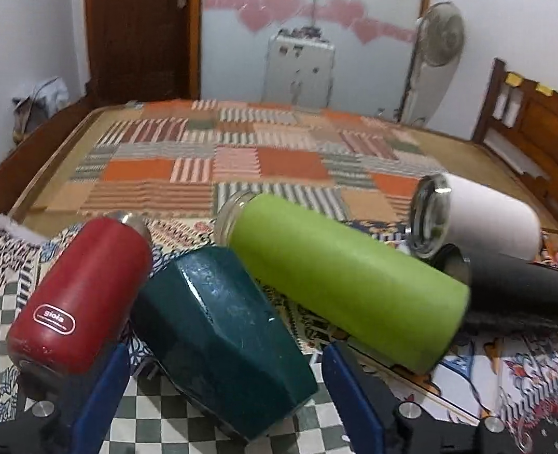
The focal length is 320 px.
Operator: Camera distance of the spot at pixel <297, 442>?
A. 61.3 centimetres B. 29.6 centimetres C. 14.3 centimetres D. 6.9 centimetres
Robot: C.
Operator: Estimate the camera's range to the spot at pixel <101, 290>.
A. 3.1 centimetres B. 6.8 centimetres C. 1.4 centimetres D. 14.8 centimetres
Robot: D.
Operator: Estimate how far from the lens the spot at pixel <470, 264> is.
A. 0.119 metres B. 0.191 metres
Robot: B.
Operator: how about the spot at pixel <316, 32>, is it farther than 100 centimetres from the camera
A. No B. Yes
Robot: B.
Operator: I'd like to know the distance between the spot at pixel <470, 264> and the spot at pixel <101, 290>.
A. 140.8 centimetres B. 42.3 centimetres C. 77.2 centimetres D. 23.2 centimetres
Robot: D.
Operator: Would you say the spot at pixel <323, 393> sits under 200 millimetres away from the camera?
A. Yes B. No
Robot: A.
